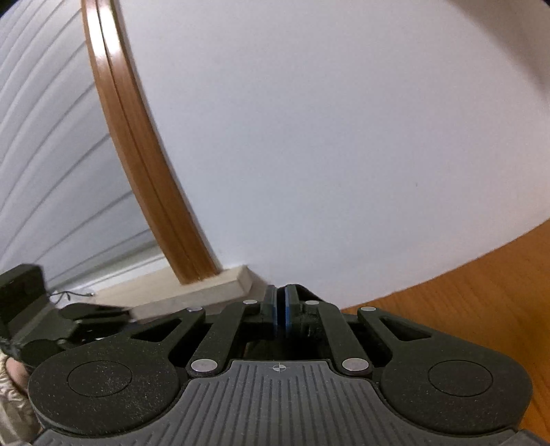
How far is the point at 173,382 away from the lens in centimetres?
4.9

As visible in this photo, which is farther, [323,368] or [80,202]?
[80,202]

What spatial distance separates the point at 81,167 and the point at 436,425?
568 millimetres

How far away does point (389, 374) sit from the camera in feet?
0.169

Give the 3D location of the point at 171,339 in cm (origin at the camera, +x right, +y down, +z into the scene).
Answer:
(-3.3, 3.0, 6.7)

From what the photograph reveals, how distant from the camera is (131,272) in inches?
17.21

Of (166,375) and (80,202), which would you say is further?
(80,202)

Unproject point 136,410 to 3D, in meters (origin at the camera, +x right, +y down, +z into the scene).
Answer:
(-0.030, 0.036, 0.038)

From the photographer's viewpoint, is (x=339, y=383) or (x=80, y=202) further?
(x=80, y=202)

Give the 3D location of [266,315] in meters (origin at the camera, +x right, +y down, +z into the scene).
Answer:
(-0.006, 0.030, 0.096)

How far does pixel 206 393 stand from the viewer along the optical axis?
47 millimetres

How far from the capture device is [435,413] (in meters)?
0.037

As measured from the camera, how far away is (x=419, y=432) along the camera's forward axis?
0.033 metres

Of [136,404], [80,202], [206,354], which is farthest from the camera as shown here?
[80,202]

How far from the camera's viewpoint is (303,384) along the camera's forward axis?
0.169 feet

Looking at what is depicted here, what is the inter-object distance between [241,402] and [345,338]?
0.123 ft

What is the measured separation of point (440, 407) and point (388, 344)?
27 millimetres

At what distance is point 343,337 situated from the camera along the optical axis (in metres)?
0.071

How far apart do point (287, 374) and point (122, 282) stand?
0.502 meters

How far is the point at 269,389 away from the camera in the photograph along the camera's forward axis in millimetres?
50

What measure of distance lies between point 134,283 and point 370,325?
1.564 ft

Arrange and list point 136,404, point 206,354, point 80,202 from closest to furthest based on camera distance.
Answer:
point 136,404, point 206,354, point 80,202

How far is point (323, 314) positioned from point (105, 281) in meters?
0.521
